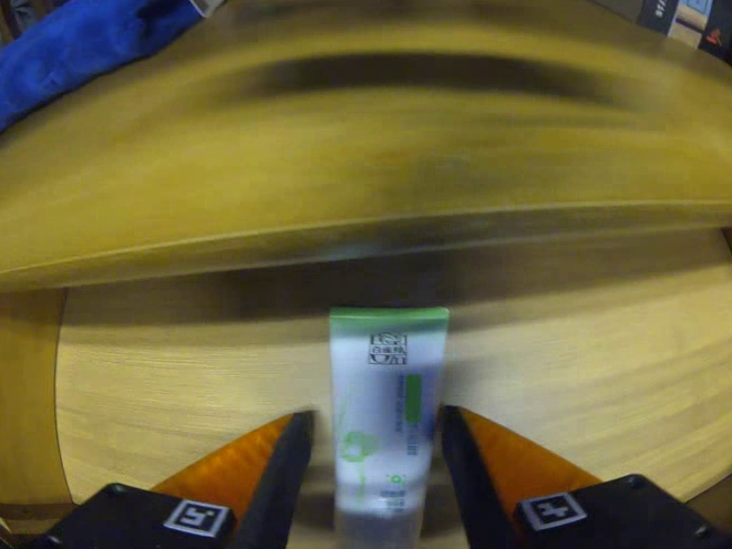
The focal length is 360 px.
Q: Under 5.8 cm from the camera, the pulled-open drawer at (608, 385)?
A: no
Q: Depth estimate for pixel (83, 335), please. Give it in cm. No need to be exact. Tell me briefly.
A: In this image, the depth of pixel (83, 335) is roughly 17 cm.
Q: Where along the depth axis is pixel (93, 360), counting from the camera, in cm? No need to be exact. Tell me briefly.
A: From where the picture was taken, pixel (93, 360) is about 17 cm away.
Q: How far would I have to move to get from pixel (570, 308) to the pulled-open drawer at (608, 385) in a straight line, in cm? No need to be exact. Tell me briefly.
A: The estimated distance from the pulled-open drawer at (608, 385) to pixel (570, 308) is 5 cm.
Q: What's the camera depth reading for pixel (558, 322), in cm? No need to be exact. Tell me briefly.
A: Seen from the camera, pixel (558, 322) lies at a depth of 16 cm.
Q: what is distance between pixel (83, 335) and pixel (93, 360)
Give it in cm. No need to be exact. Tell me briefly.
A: Measured in 3D, the distance from pixel (83, 335) to pixel (93, 360) is 2 cm.
